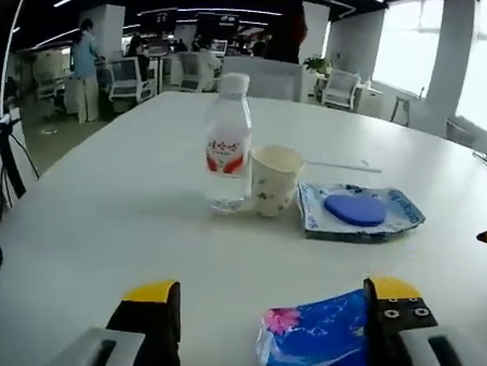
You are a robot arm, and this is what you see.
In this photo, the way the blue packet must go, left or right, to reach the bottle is left.
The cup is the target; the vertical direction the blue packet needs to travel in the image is up.
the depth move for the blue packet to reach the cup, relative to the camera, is farther
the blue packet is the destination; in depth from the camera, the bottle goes closer
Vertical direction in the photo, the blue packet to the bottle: up.
